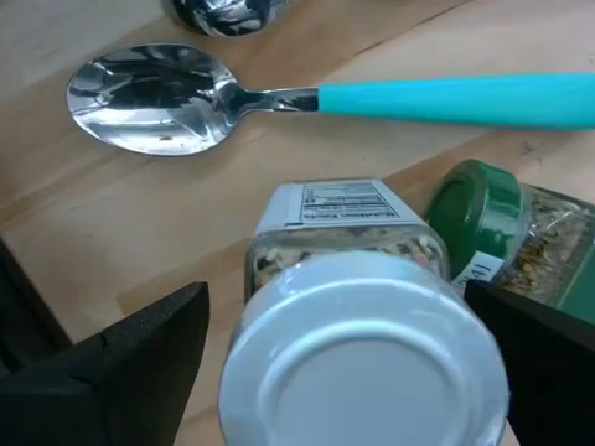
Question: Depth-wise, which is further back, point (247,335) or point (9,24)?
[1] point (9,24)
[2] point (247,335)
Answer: 1

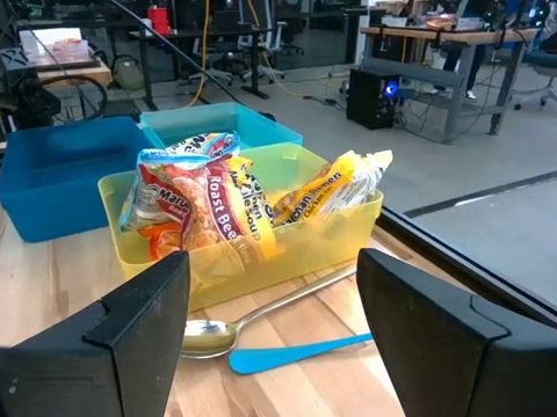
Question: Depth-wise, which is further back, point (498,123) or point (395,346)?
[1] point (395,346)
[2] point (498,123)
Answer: 2

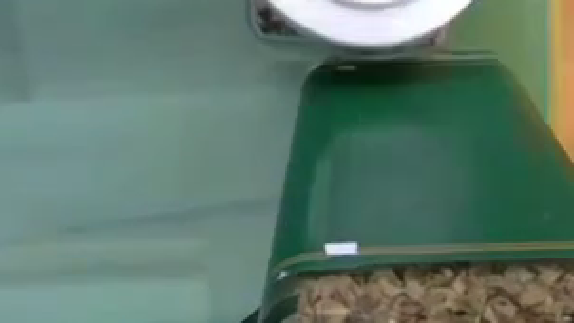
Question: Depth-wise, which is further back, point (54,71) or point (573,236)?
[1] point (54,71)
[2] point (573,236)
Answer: 1

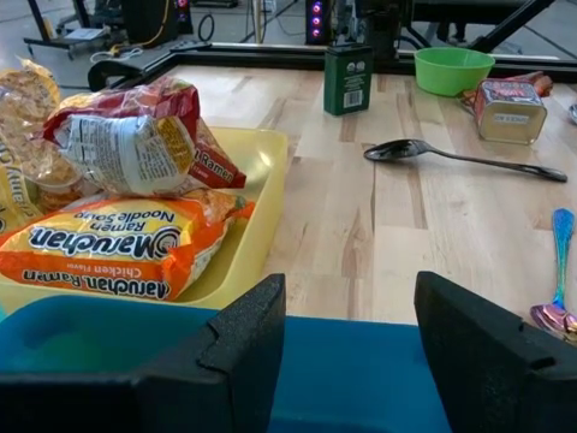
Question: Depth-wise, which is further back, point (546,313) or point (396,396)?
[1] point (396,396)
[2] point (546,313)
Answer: 2

